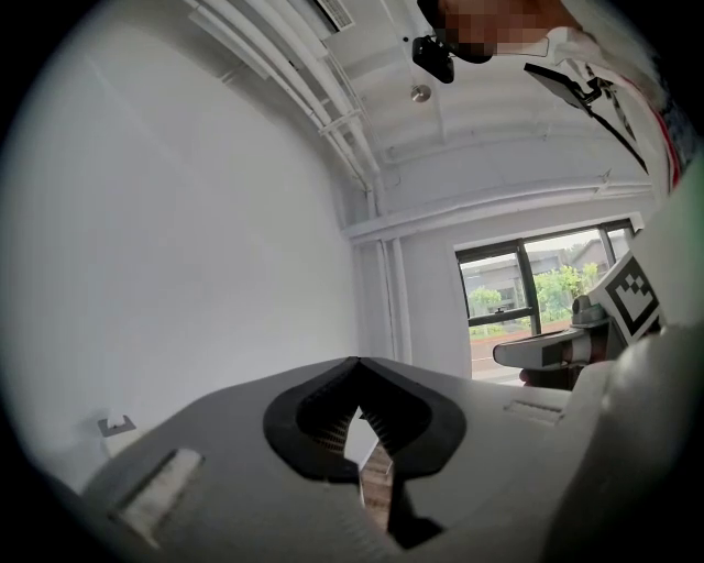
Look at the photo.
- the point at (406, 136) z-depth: 69.8 in
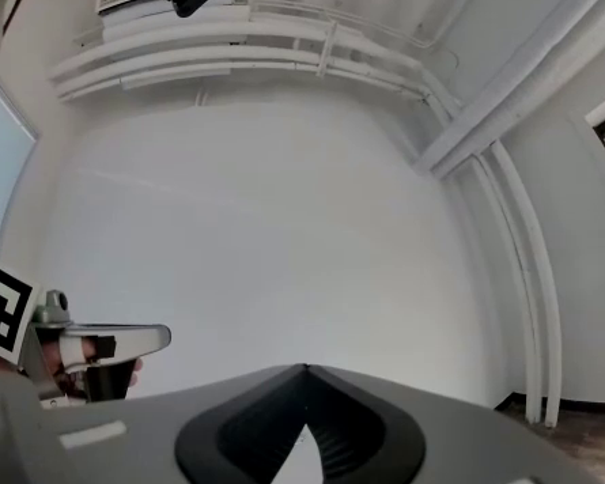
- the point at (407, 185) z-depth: 53.4 in
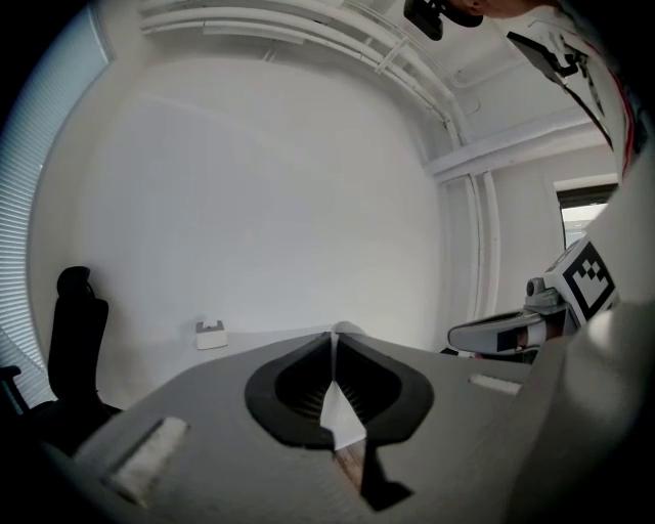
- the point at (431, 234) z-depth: 49.0 in
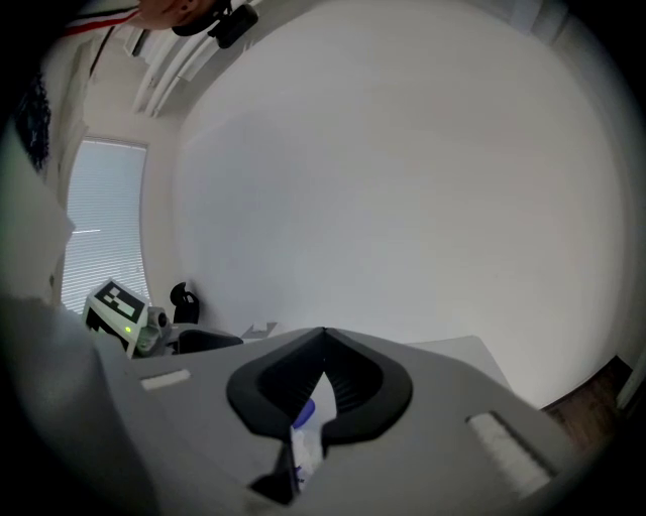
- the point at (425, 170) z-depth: 12.0 in
